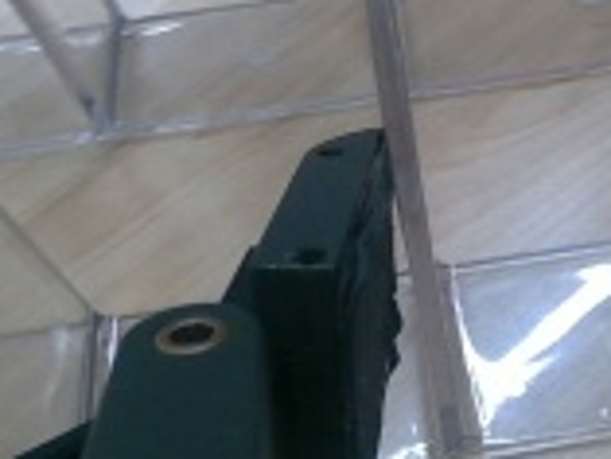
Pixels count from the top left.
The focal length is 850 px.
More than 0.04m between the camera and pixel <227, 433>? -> Yep.
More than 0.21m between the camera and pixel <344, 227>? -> Nope.
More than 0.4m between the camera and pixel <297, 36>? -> Nope.
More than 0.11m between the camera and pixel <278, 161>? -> Yep.
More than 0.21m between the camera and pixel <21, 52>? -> Yep.
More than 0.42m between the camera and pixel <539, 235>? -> Nope.
